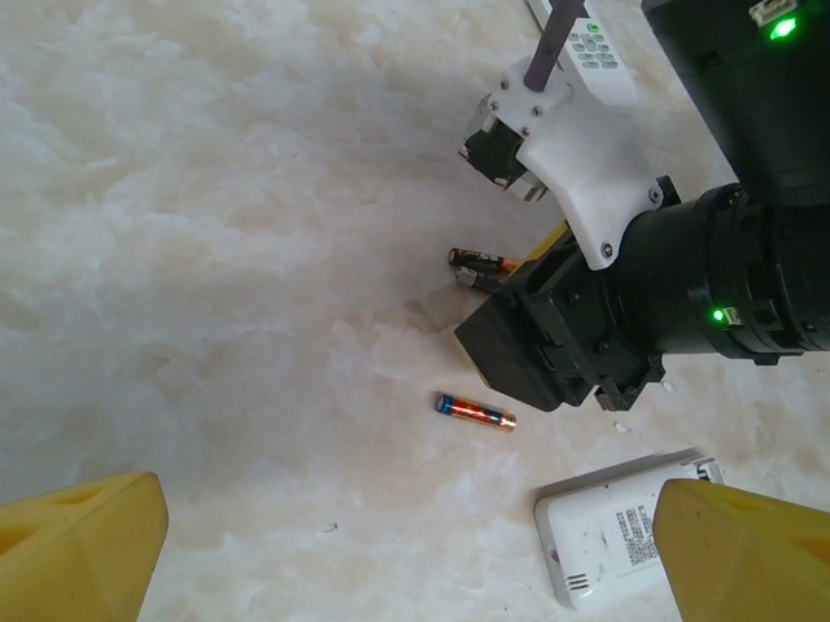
Drawing a vertical line through the white remote control, how many of the battery at [454, 407] and the white remote control lie strictly to its left in the picture: none or one? Answer: One.
Reading the picture like a line of English text, which of the battery at [454, 407] or the white remote control would you reach last? Answer: The white remote control.
